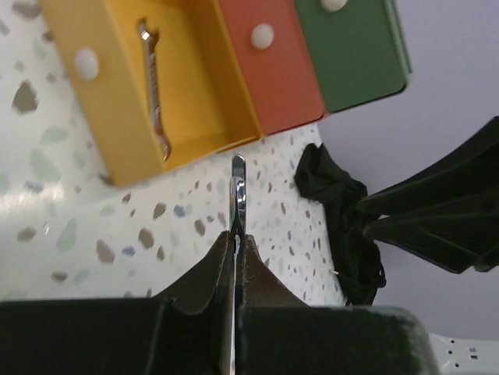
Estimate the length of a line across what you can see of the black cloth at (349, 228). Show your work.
Actual size ≈ 35.4 cm
Edge pixels: (312, 143), (377, 291)
Size in the image = √((377 − 312)² + (291 − 143)²) = 162 px
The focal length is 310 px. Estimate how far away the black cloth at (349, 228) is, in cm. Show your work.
Depth = focal length × actual size / size in the image = 310 × 35.4 / 162 = 67.7 cm
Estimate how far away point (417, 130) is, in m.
0.685
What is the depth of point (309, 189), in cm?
56.7
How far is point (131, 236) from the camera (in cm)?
26.0
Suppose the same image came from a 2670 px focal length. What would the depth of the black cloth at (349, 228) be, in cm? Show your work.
Depth = focal length × actual size / size in the image = 2670 × 35.4 / 162 = 583.4 cm
